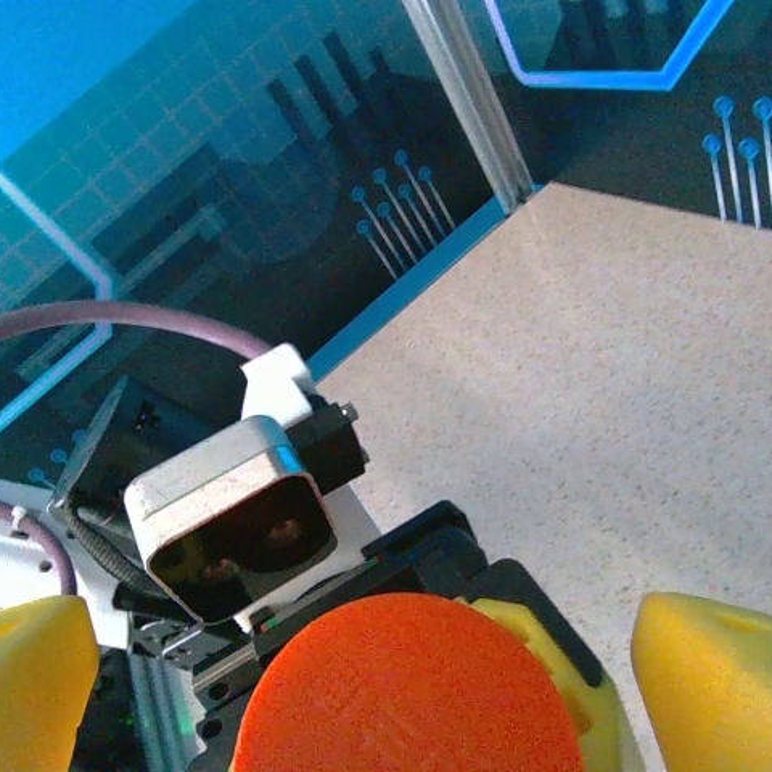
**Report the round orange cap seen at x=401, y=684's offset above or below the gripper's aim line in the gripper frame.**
down by 0.5 cm

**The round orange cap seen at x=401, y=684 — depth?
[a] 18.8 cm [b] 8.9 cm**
b

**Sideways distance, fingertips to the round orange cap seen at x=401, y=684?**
right by 0.6 cm

